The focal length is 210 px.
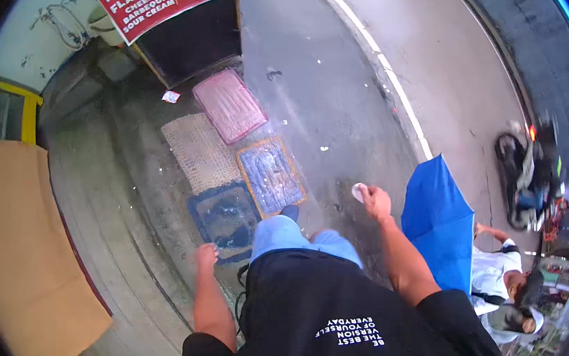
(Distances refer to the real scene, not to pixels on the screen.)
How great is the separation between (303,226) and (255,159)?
528mm

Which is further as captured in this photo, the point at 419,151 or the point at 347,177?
the point at 419,151

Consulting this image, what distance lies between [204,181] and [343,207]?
0.928 m

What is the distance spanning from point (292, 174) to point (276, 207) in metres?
0.234

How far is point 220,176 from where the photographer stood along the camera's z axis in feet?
4.227

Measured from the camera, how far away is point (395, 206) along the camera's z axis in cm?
153.1

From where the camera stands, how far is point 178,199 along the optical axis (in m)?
1.217

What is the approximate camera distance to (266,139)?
1.351m

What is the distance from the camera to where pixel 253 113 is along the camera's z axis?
1.335m

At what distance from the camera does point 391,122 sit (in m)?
1.622

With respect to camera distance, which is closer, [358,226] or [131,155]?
[131,155]

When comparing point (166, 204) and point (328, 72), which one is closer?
point (166, 204)

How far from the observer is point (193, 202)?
124.2cm

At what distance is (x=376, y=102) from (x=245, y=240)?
1.480 metres

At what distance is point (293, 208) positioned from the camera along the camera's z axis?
1.346 metres

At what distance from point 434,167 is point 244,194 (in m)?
1.084

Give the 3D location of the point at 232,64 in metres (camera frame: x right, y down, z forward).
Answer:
(-0.368, -0.786, 1.305)

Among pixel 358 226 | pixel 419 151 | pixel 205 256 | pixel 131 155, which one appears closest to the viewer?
pixel 205 256

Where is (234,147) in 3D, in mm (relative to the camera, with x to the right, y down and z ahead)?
(-313, -193, 1306)

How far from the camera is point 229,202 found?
4.212 feet

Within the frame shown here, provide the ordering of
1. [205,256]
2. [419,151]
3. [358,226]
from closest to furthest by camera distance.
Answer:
[205,256], [358,226], [419,151]

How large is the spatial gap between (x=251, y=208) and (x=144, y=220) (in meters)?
0.717

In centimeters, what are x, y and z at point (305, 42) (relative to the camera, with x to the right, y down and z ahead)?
(16.3, -111.0, 148.8)
